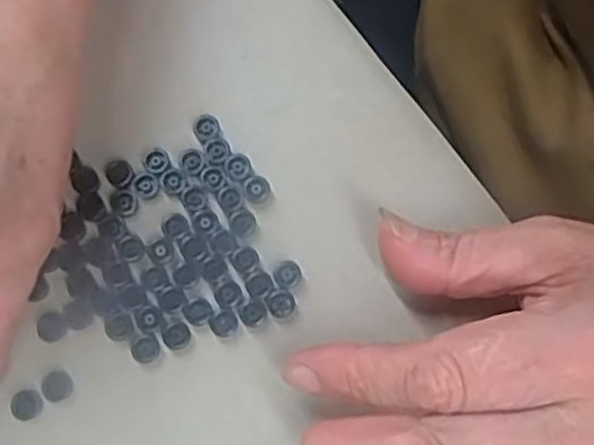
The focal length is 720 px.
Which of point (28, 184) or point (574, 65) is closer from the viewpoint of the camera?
point (28, 184)

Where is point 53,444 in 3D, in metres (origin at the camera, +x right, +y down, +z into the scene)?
(-0.077, 0.070, 0.230)

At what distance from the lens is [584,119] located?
28.0 centimetres

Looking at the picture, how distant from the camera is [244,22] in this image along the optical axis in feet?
0.866

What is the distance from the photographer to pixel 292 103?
254 mm

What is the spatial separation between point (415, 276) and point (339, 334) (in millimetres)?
36

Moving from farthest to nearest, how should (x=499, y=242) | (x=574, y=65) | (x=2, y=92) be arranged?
1. (x=574, y=65)
2. (x=499, y=242)
3. (x=2, y=92)

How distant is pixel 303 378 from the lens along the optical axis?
0.213 meters

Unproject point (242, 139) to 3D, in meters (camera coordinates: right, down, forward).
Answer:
(-0.019, -0.029, 0.250)

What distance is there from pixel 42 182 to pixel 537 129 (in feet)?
0.626

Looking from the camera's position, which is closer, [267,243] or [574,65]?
[267,243]

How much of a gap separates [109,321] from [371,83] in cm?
12.4

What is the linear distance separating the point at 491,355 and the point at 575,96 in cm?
13.7

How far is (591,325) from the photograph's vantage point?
0.186 meters

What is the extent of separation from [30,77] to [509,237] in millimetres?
146

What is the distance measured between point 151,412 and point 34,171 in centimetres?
9.0

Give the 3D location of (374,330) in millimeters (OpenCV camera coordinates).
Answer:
(26, 35, 246)

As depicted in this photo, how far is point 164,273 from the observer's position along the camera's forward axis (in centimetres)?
23.9

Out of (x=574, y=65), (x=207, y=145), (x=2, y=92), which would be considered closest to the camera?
(x=2, y=92)

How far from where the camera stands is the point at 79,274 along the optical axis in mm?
238

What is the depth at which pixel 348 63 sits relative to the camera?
0.861 feet

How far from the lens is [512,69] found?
0.956 ft
